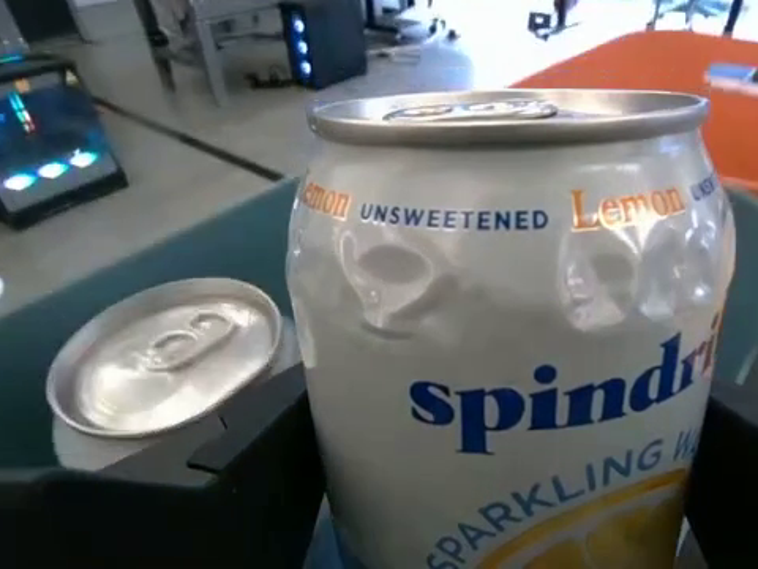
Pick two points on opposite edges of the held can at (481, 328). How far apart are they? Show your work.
Physical size ≈ 5.4 cm
Endpoints: (297, 328), (719, 328)
Size in pixels = 719 − 297 = 422 px
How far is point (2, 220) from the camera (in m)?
2.034
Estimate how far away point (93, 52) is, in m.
3.864
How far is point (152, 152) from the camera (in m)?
2.528
